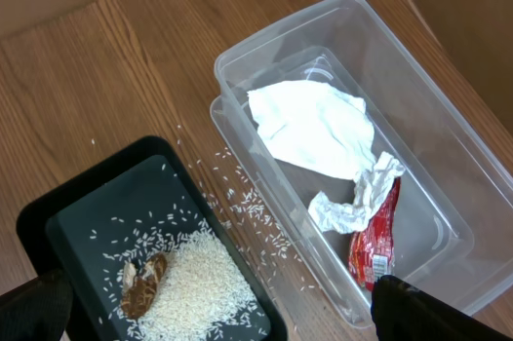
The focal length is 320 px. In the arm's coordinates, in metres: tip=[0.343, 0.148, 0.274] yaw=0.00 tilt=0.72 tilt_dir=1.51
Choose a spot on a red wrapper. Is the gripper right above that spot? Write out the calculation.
Red wrapper: at (371, 258)
Spot straight below the gripper: (208, 268)
Offset right in the picture: about 0.183 m
Offset up in the picture: about 0.013 m
Picture right, in the arm's axes = (cos(yaw), sin(yaw)) = (cos(0.00), sin(0.00)) = (1.000, 0.000)
Picture up, in the arm's axes = (-sin(yaw), cos(yaw)) = (0.000, 1.000)
Move = offset right * picture right + offset up * picture up = 0.183 * (1.000, 0.000) + 0.013 * (0.000, 1.000) = (0.183, 0.013) m
Goal = tip + move = (0.343, 0.148) + (0.183, 0.013) = (0.526, 0.161) m
Distance to move = sqrt(0.183^2 + 0.013^2) = 0.183 m
Lined up (within 0.02 m)? 0.183 >= 0.02, so no
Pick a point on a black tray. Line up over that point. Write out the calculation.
Black tray: at (101, 196)
Spot straight below the gripper: (208, 268)
Offset right in the picture: about -0.131 m
Offset up in the picture: about 0.082 m
Picture right, in the arm's axes = (cos(yaw), sin(yaw)) = (cos(0.00), sin(0.00)) = (1.000, 0.000)
Picture up, in the arm's axes = (-sin(yaw), cos(yaw)) = (0.000, 1.000)
Move = offset right * picture right + offset up * picture up = -0.131 * (1.000, 0.000) + 0.082 * (0.000, 1.000) = (-0.131, 0.082) m
Goal = tip + move = (0.343, 0.148) + (-0.131, 0.082) = (0.212, 0.230) m
Distance to move = sqrt((-0.131)^2 + 0.082^2) = 0.155 m
Lined up before moving (within 0.02 m)? 0.155 >= 0.02, so no
